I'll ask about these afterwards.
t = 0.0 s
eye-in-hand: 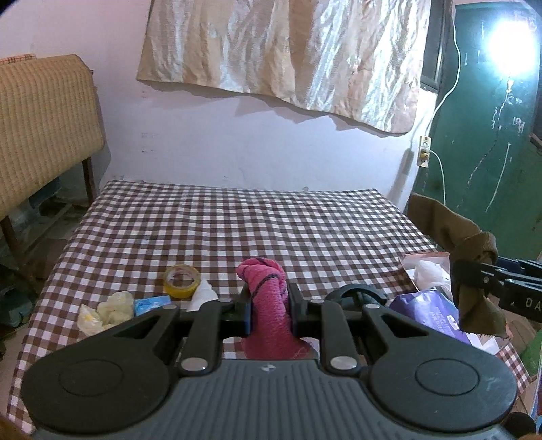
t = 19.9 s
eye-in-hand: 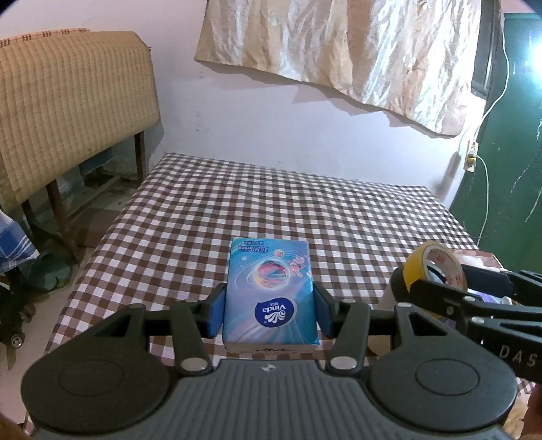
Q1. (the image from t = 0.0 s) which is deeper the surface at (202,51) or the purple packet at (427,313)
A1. surface at (202,51)

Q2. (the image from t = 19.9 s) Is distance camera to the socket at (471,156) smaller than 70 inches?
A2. Yep

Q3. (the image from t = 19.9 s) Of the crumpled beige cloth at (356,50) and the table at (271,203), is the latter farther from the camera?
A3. Nope

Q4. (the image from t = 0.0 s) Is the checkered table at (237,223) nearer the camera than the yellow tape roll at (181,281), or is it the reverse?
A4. yellow tape roll

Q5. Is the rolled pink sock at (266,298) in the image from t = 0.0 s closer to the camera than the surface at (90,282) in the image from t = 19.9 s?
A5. Yep

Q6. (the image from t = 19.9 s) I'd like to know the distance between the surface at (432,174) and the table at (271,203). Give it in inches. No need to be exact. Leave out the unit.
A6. 38

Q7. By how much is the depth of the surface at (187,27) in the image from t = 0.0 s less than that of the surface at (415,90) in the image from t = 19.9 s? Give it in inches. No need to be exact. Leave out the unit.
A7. 6

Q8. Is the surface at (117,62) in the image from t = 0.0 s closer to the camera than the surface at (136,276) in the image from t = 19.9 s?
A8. Nope

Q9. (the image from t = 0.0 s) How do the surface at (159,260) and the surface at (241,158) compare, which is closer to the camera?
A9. surface at (159,260)

